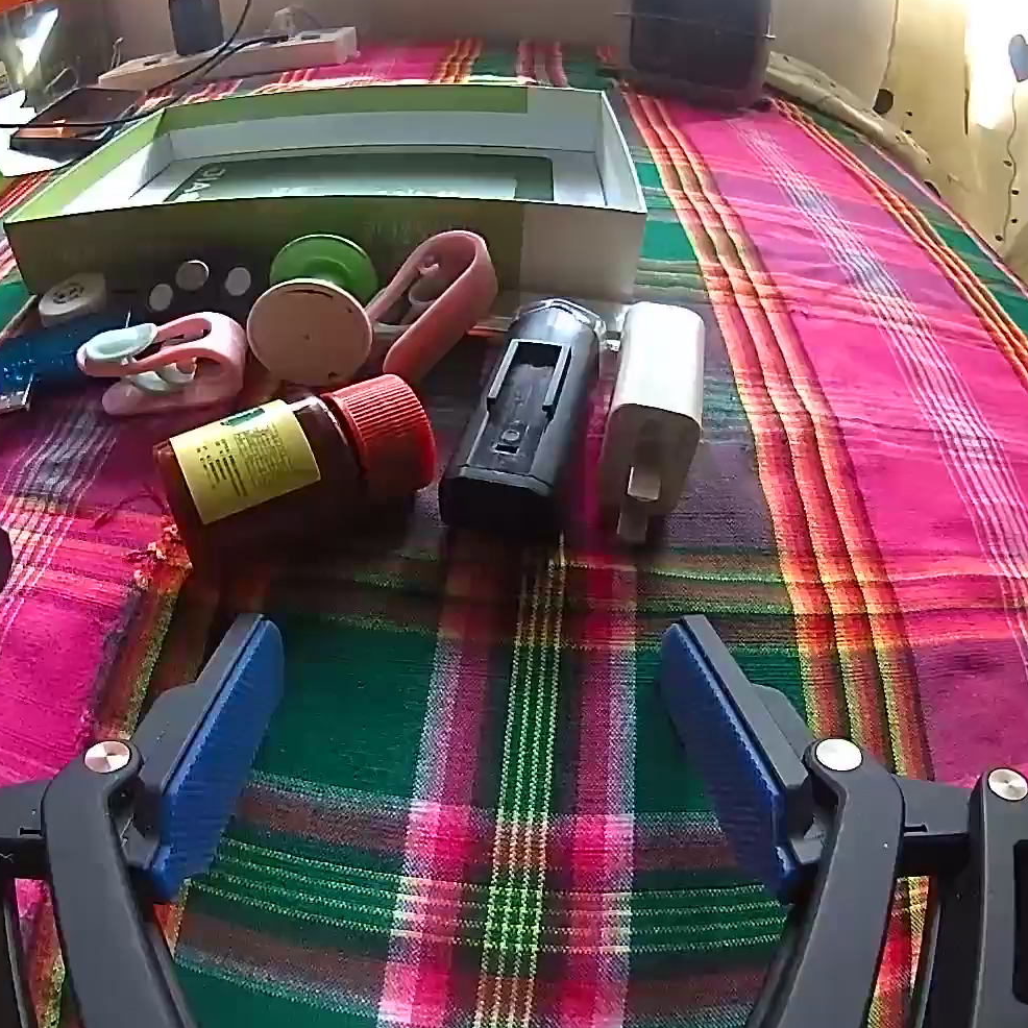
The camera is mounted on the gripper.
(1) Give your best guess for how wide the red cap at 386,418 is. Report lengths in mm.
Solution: 17 mm
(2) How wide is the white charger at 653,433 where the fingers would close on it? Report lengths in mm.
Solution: 20 mm
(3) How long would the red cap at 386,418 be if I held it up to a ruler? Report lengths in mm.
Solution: 26 mm
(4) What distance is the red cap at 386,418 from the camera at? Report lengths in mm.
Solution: 132 mm
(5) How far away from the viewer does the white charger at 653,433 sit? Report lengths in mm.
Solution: 128 mm
